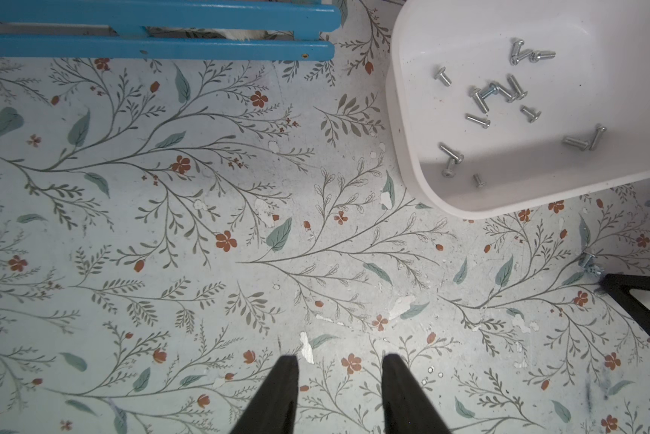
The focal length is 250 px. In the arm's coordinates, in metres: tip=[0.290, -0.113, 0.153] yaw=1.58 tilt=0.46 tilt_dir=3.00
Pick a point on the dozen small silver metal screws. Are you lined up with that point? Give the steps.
Dozen small silver metal screws: at (493, 92)
Spot straight below the gripper: (335, 278)
Offset right in the picture ≈ 0.154 m
Offset up in the picture ≈ 0.168 m
Picture right, in the arm's axes = (cos(yaw), sin(yaw)) = (cos(1.58), sin(1.58)) = (-0.009, 1.000)
Picture up, in the arm's axes = (-sin(yaw), cos(yaw)) = (-1.000, -0.009)
Move = offset right * picture right + offset up * picture up = 0.154 * (-0.009, 1.000) + 0.168 * (-1.000, -0.009) = (-0.169, 0.152) m
Goal = tip + move = (0.290, -0.113) + (-0.169, 0.152) = (0.121, 0.039) m
Distance to move = sqrt((-0.169)^2 + 0.152^2) = 0.227 m
Lined up (within 0.02 m)? 0.227 >= 0.02, so no
